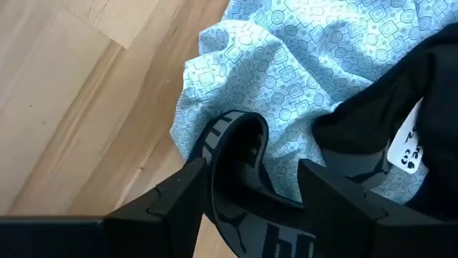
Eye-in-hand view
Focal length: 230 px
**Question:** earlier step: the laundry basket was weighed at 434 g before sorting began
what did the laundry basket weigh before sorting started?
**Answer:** 434 g

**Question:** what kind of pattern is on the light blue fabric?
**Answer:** it has a repeating print of small darker blue outlined shapes.

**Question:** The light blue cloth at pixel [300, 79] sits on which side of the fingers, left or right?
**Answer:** Pretty sure it's right.

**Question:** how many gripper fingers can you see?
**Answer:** there are two gripper fingers in view.

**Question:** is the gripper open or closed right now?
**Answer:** it's open

